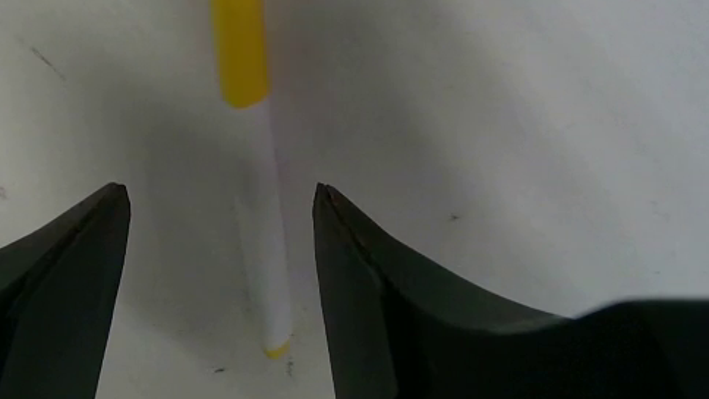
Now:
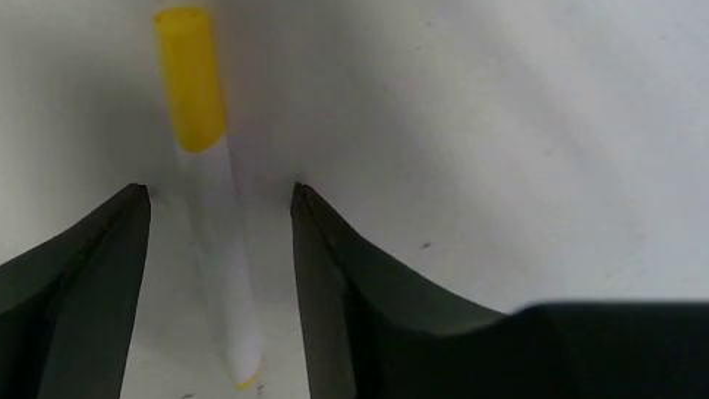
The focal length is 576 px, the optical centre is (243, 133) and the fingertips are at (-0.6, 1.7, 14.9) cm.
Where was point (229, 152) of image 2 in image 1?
[270, 120]
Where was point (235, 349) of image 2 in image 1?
[268, 318]
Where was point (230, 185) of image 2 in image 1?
[270, 151]
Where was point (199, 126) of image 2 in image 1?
[245, 84]
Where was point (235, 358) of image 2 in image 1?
[268, 328]
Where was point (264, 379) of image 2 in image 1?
[295, 354]
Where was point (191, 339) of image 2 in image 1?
[225, 309]
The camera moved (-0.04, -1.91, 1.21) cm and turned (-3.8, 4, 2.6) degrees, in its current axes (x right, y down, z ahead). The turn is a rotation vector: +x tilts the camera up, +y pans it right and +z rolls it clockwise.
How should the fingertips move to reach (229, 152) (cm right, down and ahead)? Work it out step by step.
Same point in image 1: (270, 120)
Lens distortion: small
Without the rotation = (270, 120) rotated by (3.8, -4, -2.6) degrees = (228, 81)
Disparity in y = 81 − 152 = -71 px
Pixels from centre = 81 − 133 = -52 px
Depth = (focal length × move down − pixels from centre × move ahead) ÷ disparity = (576 × (-1.91) − (-52) × 1.21) ÷ (-71) = (-1100.16 − (-62.92)) ÷ (-71) = -1037.24 ÷ (-71) = 14.6 cm
Right of the camera = (x − centre x) × depth ÷ focal length = (229 − 243) × 14.6 ÷ 576 = -0.4 cm
Down from the camera = (y − centre y) × depth ÷ focal length = (152 − 133) × 14.6 ÷ 576 = 0.5 cm
Offset = (right, down, depth) − fingertips = (-0.4, 0.5, 14.6) − (-0.6, 1.7, 14.9) = (0.2, -1.2, -0.3) cm
Between the fingers? maybe
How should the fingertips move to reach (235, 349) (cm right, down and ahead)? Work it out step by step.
Same point in image 1: (268, 318)
Lens distortion: small
Without the rotation = (268, 318) rotated by (3.8, -4, -2.6) degrees = (235, 276)
Disparity in y = 276 − 349 = -73 px
Pixels from centre = 276 − 133 = 143 px
Depth = (focal length × move down − pixels from centre × move ahead) ÷ disparity = (576 × (-1.91) − 143 × 1.21) ÷ (-73) = (-1100.16 − 173.03) ÷ (-73) = -1273.19 ÷ (-73) = 17.4 cm
Right of the camera = (x − centre x) × depth ÷ focal length = (235 − 243) × 17.4 ÷ 576 = -0.2 cm
Down from the camera = (y − centre y) × depth ÷ focal length = (349 − 133) × 17.4 ÷ 576 = 6.5 cm
Offset = (right, down, depth) − fingertips = (-0.2, 6.5, 17.4) − (-0.6, 1.7, 14.9) = (0.4, 4.8, 2.5) cm
Between the fingers? no
